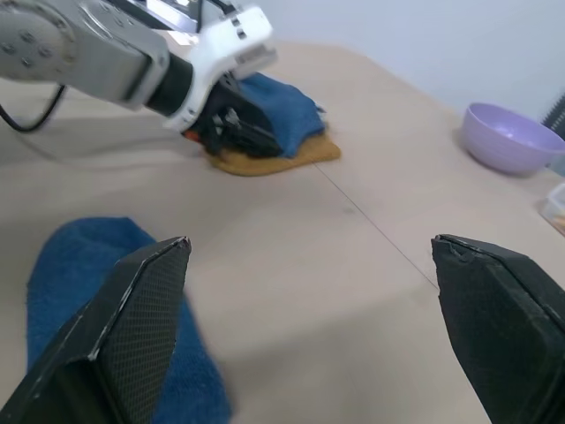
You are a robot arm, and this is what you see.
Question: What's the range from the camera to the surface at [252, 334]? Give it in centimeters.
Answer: 20.0

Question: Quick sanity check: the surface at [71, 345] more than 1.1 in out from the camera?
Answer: yes

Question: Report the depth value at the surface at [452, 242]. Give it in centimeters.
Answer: 9.2

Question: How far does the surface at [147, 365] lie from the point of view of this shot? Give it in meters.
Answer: 0.070

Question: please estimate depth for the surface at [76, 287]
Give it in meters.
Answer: 0.188

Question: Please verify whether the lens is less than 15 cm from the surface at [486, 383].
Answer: yes

